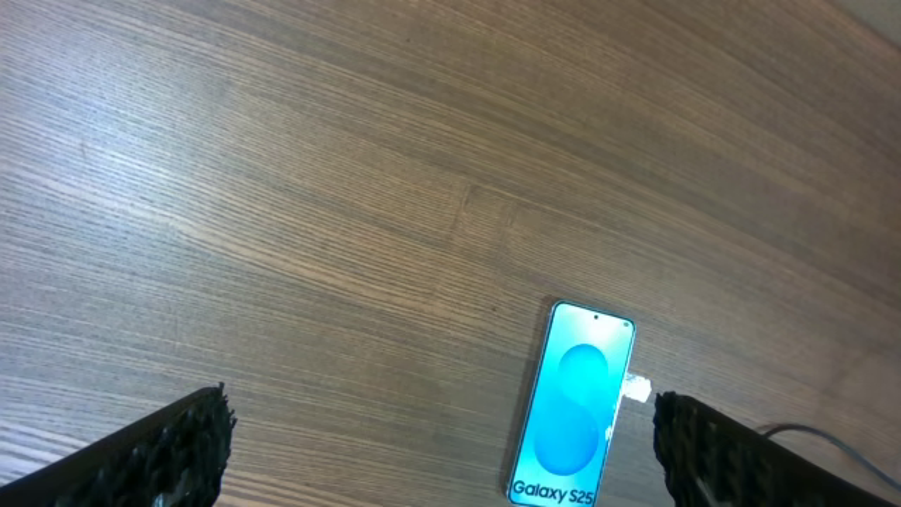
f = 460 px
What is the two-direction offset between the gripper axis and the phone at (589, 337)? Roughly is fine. It's 4 inches to the right and 5 inches down.
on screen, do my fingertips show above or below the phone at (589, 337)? In the 2D image, the fingertips are below the phone at (589, 337).
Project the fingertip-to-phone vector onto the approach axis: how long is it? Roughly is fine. Around 8 inches forward.
